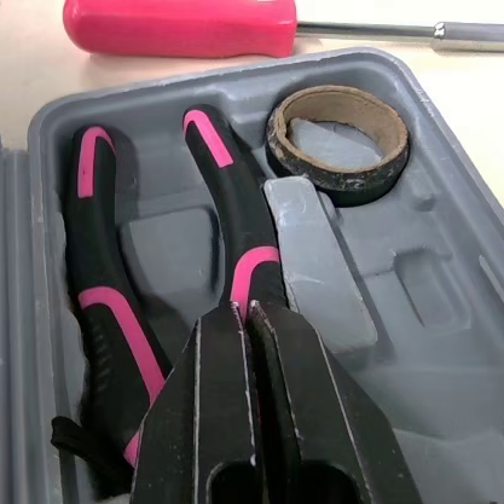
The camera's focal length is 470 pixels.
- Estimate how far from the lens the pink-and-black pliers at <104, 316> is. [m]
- 0.106m
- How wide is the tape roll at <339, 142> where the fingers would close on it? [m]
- 0.038m
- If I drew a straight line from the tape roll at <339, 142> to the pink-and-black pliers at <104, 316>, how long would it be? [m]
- 0.084m
